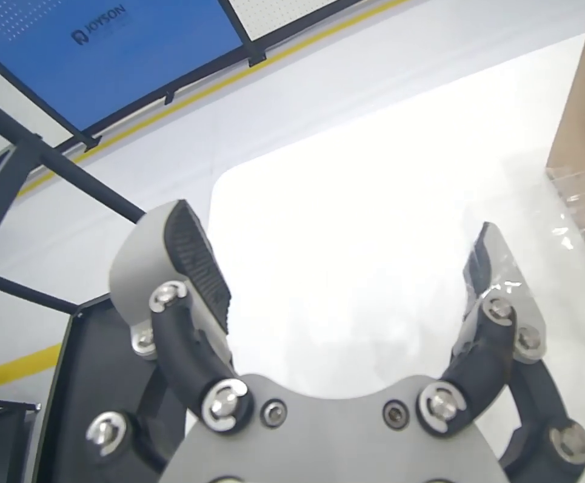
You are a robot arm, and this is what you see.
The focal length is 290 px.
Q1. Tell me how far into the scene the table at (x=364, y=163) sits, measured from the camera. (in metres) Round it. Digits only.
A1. 0.3

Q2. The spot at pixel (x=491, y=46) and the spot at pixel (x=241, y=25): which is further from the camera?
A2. spot at pixel (x=241, y=25)

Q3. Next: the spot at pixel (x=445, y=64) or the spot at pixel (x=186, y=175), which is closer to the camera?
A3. spot at pixel (x=445, y=64)

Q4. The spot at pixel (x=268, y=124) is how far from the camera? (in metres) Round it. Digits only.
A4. 1.5

